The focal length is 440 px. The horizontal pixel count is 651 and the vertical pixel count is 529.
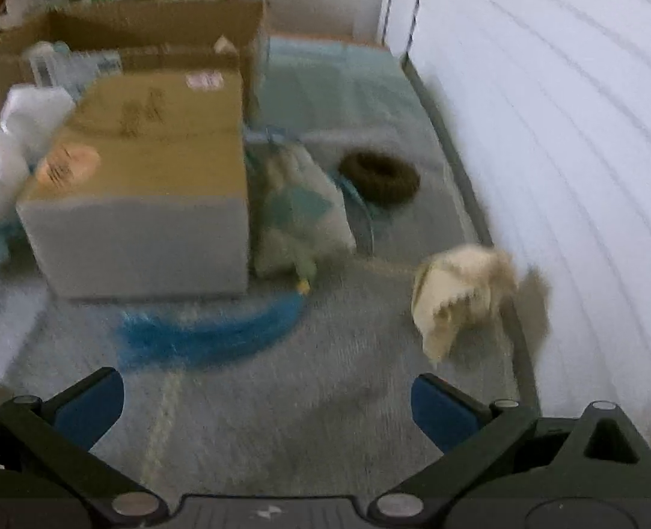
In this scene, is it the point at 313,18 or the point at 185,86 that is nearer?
the point at 185,86

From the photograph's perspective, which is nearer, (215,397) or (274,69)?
(215,397)

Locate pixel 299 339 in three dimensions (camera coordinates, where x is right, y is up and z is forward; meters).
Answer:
(-0.011, -0.032, 0.191)

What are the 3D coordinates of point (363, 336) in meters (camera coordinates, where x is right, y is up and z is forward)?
(0.017, -0.032, 0.198)

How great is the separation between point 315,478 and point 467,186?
240 mm

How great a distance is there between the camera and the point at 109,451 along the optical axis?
0.144 m

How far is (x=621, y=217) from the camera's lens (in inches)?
6.06

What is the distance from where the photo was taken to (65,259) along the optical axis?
6.76 inches

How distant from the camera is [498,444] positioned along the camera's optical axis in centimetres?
7.4

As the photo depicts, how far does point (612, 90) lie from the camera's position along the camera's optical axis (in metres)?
0.157

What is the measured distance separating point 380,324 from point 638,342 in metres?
0.115

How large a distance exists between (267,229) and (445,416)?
138 mm

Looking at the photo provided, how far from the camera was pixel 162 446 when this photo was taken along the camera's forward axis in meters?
0.151

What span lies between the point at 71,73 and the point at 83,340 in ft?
0.681

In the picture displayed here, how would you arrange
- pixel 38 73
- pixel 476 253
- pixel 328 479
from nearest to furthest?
pixel 328 479
pixel 476 253
pixel 38 73

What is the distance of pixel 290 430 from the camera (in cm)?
16.3

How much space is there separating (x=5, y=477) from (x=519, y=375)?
0.214m

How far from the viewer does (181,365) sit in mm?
176

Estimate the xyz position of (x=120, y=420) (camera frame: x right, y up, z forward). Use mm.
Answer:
(-79, -62, 155)

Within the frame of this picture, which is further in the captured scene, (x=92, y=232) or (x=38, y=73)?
(x=38, y=73)

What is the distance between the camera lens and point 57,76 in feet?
0.867

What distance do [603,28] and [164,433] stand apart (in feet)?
0.844

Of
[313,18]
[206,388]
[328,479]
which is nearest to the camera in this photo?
[328,479]
